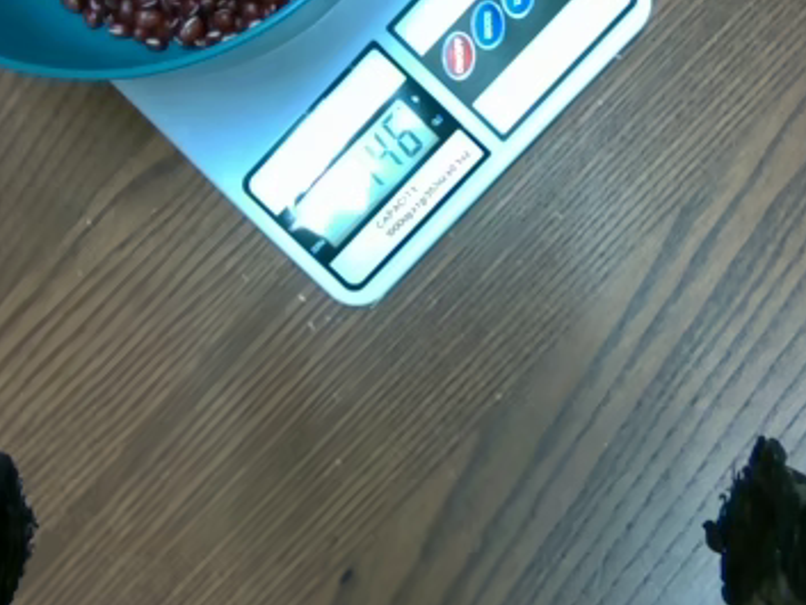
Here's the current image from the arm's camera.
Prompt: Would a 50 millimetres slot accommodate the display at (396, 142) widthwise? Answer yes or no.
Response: Yes.

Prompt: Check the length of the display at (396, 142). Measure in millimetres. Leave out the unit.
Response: 54

